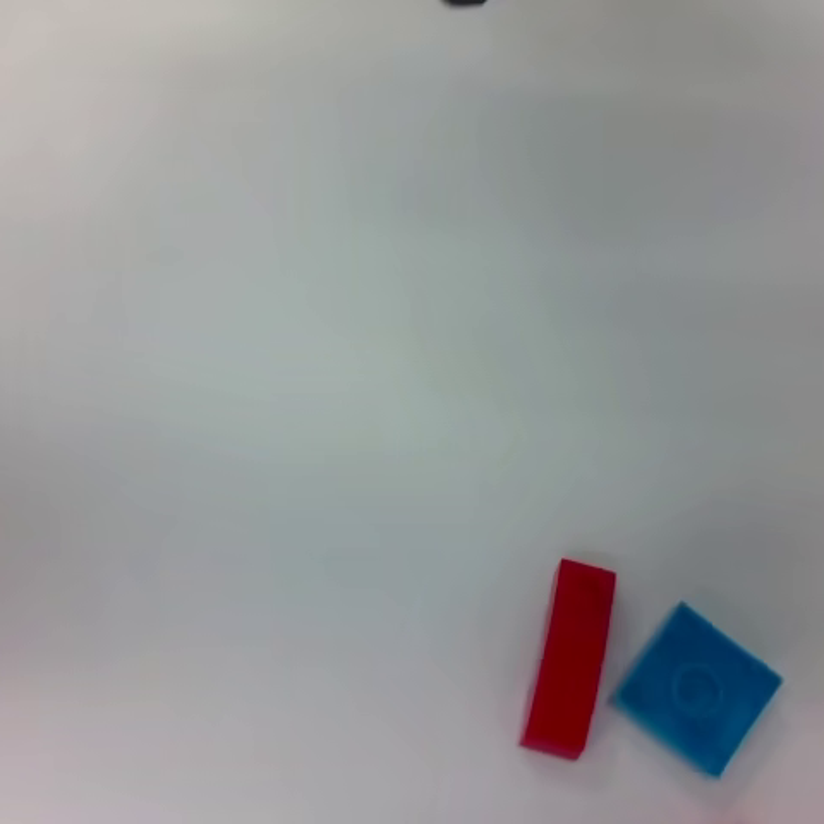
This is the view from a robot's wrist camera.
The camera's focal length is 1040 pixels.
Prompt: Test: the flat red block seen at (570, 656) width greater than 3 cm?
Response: nope

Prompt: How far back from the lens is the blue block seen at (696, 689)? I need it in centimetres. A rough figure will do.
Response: The camera is 28 cm from the blue block seen at (696, 689).

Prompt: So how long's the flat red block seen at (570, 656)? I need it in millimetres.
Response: It measures roughly 51 mm.

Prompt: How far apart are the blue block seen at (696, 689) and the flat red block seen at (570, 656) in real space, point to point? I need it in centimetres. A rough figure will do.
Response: ~3 cm

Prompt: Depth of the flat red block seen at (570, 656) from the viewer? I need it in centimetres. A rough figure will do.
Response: Close to 28 cm.

